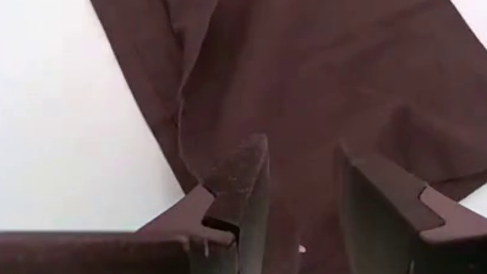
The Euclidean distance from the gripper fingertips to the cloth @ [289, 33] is 6 in.
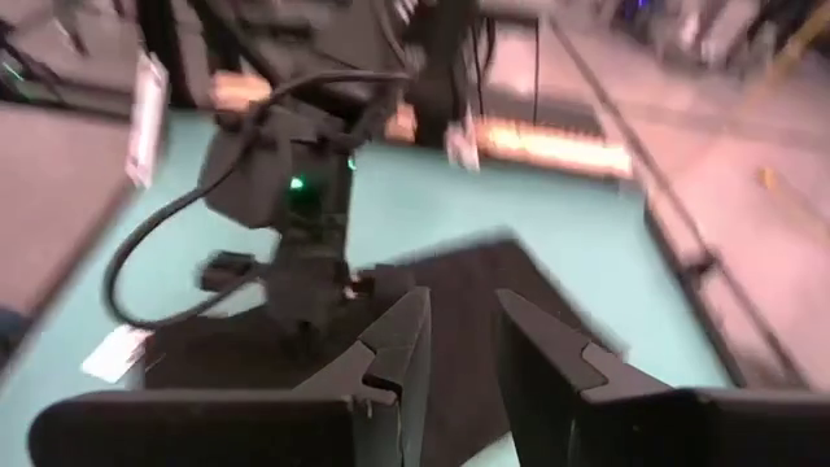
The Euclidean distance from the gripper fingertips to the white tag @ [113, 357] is 16 in.
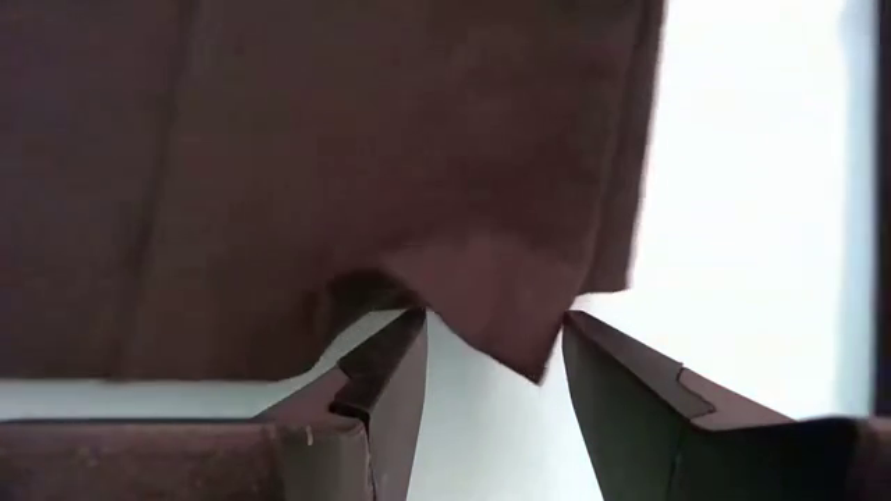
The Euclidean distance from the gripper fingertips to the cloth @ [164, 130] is 4 in.
